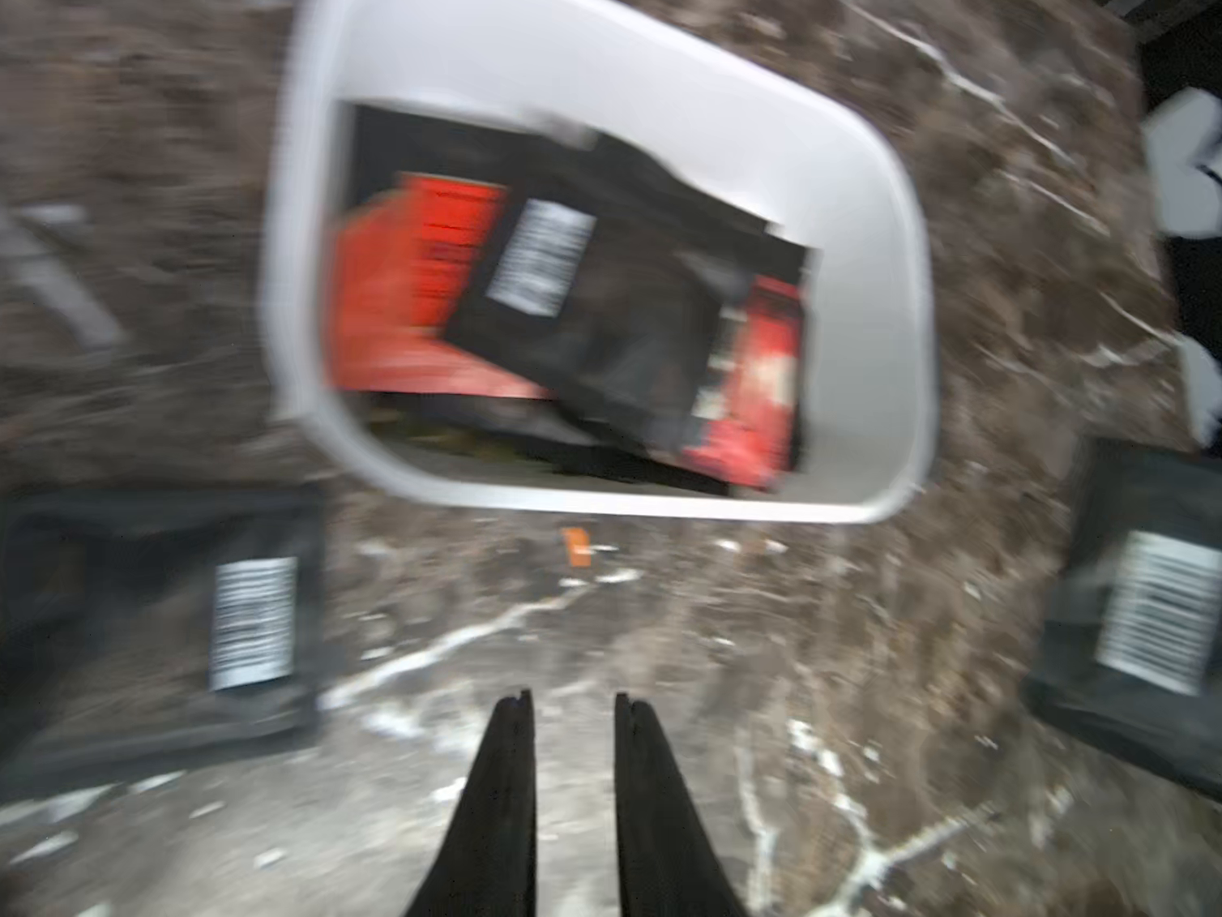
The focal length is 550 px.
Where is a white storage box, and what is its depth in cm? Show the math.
Pixel: (450, 30)
Endpoints: (588, 512), (622, 4)
Size in pixels = √((622 − 588)² + (512 − 4)²) = 509 px
True size ≈ 17.5 cm
Depth = focal length × true size ÷ size in pixels = 550 × 17.5 ÷ 509 = 18.9 cm
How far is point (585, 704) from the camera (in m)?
0.22
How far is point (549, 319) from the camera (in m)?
0.18
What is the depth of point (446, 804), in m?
0.19
